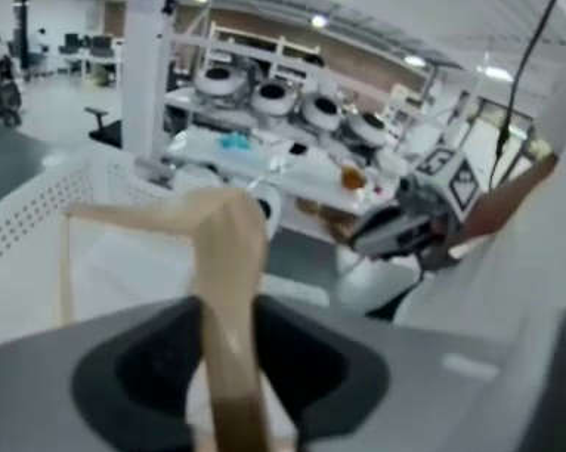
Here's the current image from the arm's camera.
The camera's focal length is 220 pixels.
Give the depth of pixel column 352, row 204 relative to the camera. In feet, please. Just the number.
=> 5.7
Which one is farther, camera-wise: pixel column 123, row 144 or pixel column 62, row 64?
=> pixel column 62, row 64
Is the distance from the camera to pixel column 111, row 71 greater than the distance to pixel column 24, row 145?
=> Yes
I want to know how far pixel column 229, row 344 is from the camera. In feet, please. Just the number.
=> 0.3
How far does pixel column 229, row 344 sit from pixel column 62, row 64, in feet? Just the number.
=> 24.1
what is distance between pixel column 352, row 204 and pixel column 368, row 144
In feet, please. Just the number.
=> 1.6
Distance of pixel column 368, row 144 from the lens, in feet? Just the number.
=> 4.6
